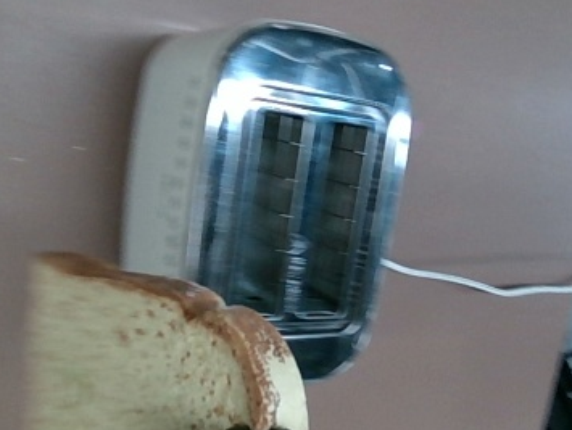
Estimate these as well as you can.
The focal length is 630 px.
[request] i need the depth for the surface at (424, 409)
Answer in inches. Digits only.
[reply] 30.0
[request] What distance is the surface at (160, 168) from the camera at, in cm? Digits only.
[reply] 45.1
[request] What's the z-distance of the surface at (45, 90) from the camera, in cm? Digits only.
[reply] 49.7
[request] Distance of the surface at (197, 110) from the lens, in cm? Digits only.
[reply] 39.5
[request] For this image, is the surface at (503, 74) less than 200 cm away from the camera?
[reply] yes
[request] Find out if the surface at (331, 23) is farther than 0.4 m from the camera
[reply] yes
